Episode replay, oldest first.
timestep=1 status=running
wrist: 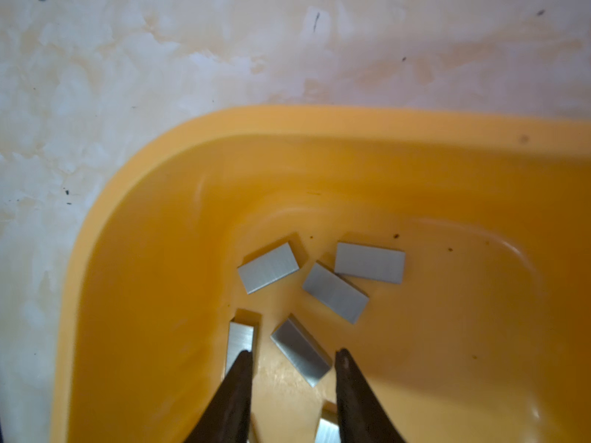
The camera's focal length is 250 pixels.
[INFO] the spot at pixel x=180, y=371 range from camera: 9.9 cm
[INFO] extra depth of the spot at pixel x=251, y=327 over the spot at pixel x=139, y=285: 3.9 cm
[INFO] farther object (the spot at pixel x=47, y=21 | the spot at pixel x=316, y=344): the spot at pixel x=47, y=21
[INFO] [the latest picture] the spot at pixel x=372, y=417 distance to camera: 6.1 cm
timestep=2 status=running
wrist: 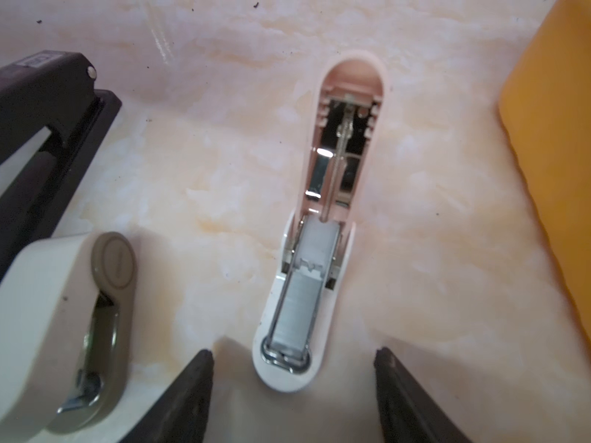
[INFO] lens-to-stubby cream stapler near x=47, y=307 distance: 7.5 cm
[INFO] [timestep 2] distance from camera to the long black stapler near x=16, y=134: 11.0 cm
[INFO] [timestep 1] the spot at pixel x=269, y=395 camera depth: 11.6 cm
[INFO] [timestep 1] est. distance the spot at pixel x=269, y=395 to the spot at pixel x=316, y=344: 3.4 cm
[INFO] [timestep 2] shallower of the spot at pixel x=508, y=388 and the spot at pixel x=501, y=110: the spot at pixel x=508, y=388
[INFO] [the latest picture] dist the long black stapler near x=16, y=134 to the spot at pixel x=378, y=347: 18.1 cm
